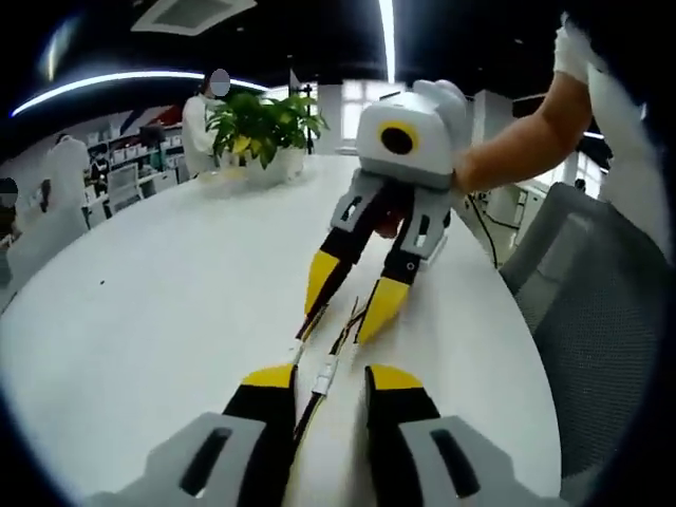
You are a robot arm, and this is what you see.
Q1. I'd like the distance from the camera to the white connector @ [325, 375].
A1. The white connector @ [325, 375] has a depth from the camera of 0.148 m.

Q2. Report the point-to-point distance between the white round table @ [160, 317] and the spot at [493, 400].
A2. From the white round table @ [160, 317] to the spot at [493, 400] it is 0.320 m.

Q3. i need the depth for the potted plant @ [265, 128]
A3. Looking through the camera, the potted plant @ [265, 128] is about 0.533 m away.

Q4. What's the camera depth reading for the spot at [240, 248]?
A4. Measured from the camera, the spot at [240, 248] is 0.305 m away.

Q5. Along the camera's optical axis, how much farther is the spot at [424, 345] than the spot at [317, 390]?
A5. The distance from the camera to the spot at [424, 345] exceeds that to the spot at [317, 390] by 0.035 m.

